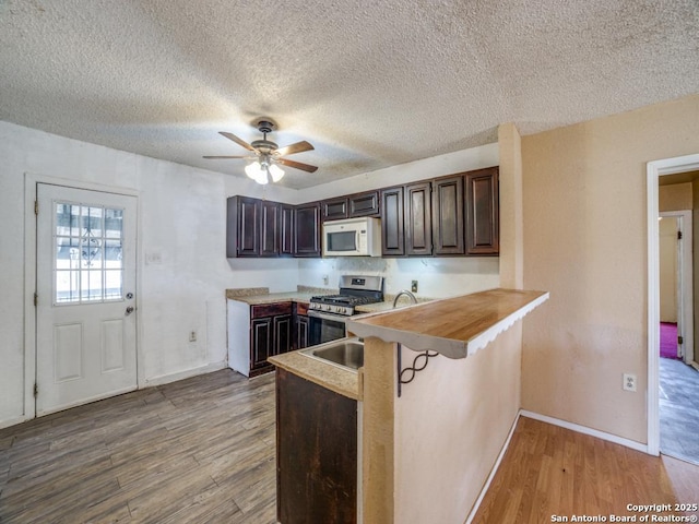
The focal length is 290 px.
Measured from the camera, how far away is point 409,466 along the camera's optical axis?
1.03m

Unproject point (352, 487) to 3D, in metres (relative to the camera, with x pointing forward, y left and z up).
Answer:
(1.12, -0.01, -0.88)

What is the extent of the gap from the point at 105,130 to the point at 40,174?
72 centimetres

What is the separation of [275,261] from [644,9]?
4121 millimetres

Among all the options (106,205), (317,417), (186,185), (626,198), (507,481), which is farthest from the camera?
(186,185)

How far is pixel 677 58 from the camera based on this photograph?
63.2 inches

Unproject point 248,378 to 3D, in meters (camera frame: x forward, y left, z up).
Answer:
(3.41, 1.20, -1.38)

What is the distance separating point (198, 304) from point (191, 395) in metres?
1.07

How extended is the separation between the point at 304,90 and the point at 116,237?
2564 millimetres

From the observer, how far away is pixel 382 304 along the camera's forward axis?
339 centimetres

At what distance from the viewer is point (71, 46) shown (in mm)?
1516

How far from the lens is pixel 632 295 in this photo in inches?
85.1

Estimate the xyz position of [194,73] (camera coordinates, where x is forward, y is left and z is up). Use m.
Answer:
(1.73, 0.93, 1.13)

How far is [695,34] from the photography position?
1.43 meters

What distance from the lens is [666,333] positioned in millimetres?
4941

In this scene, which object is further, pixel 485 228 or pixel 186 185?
pixel 186 185

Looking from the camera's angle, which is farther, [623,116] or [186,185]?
[186,185]

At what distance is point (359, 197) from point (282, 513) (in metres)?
2.88

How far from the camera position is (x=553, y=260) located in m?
2.47

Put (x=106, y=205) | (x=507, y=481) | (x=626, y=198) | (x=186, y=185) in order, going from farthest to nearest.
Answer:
1. (x=186, y=185)
2. (x=106, y=205)
3. (x=626, y=198)
4. (x=507, y=481)

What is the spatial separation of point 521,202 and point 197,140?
3040 millimetres

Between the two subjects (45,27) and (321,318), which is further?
(321,318)

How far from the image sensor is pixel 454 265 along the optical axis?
3029 mm
